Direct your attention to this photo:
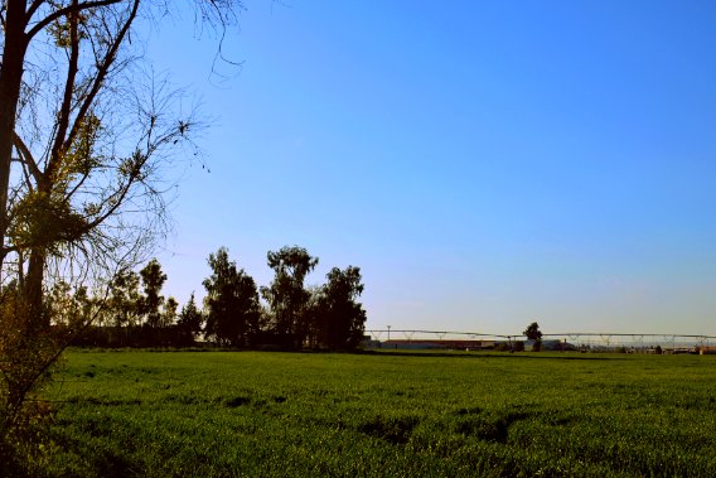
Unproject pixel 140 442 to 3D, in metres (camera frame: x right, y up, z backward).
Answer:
(-4.35, -4.13, -14.31)

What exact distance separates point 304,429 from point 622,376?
2799cm

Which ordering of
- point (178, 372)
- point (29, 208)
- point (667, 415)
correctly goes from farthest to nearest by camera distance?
point (178, 372) → point (667, 415) → point (29, 208)

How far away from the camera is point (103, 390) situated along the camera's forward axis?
2827 centimetres

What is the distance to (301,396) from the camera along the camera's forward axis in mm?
24374

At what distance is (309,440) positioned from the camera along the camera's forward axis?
45.1 feet

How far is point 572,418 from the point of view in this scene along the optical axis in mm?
16839

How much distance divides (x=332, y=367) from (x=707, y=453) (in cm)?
4030

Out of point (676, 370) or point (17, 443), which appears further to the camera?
point (676, 370)

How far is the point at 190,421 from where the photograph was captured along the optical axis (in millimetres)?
17202

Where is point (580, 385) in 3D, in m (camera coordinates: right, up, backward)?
(10.41, -6.80, -29.41)

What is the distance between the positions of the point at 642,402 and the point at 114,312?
16.9 m

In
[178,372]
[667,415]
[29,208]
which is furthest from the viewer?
[178,372]

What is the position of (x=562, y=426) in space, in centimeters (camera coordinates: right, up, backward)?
(494, -449, -1525)

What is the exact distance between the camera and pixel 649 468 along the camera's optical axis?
10.4m

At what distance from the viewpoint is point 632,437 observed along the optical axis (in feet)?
44.2

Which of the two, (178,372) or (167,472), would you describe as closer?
(167,472)

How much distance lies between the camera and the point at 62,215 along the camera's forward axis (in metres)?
10.5

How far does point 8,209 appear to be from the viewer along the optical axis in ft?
33.6

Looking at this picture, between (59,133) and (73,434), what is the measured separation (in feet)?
23.6

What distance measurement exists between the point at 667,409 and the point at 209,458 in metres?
13.8

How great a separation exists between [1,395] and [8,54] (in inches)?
206
